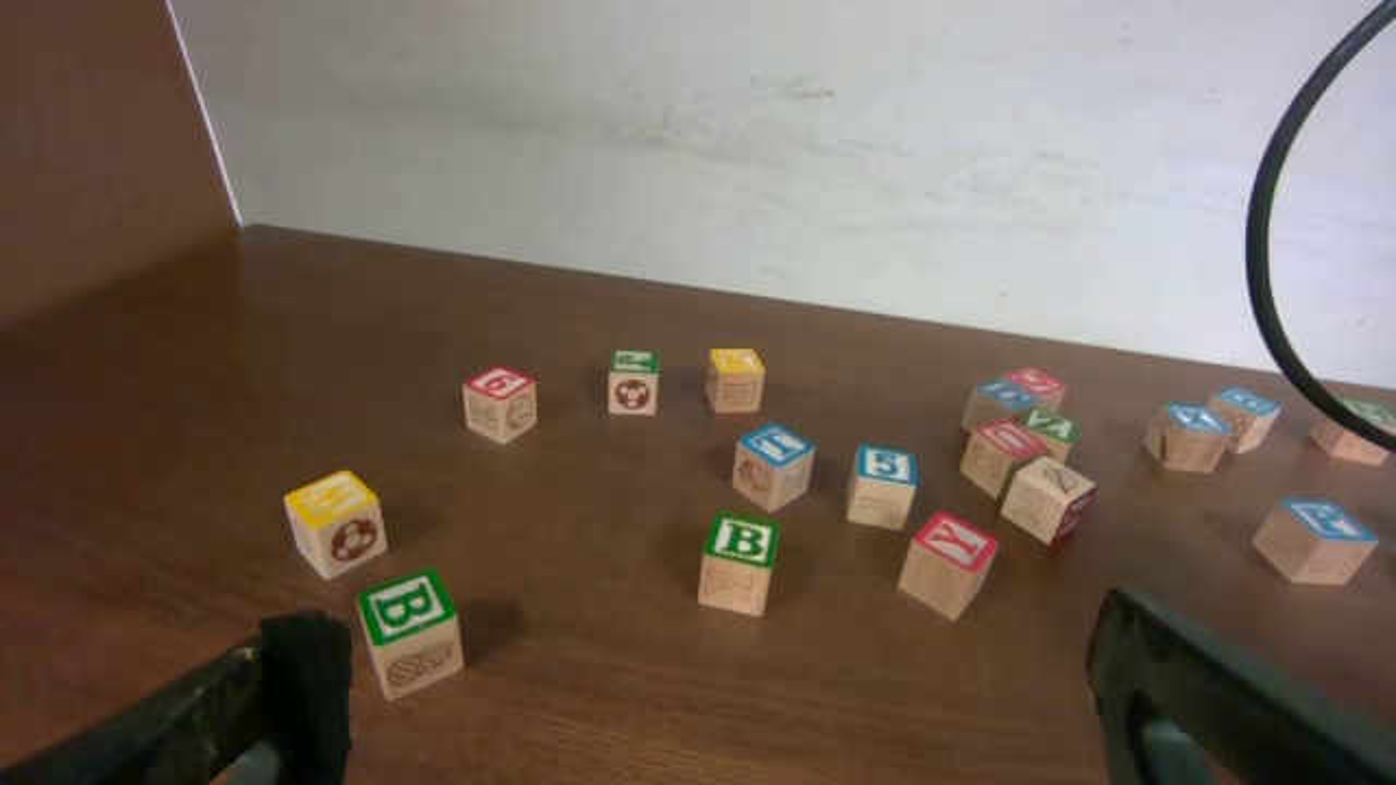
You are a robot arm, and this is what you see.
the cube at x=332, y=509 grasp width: 4.1 cm.
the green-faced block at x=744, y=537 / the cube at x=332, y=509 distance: 18.2 cm.
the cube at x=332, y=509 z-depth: 31.1 cm.
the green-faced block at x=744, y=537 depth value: 31.7 cm.
